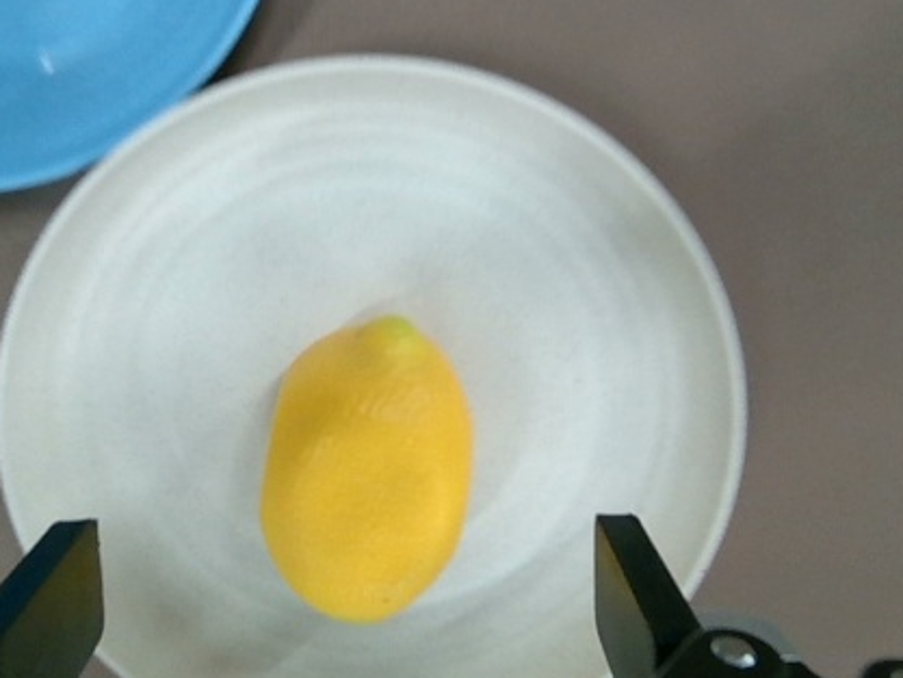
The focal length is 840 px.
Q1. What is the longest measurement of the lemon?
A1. 3.1 inches

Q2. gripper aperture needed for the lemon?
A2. 2.1 inches

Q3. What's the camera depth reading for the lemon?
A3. 8.5 inches

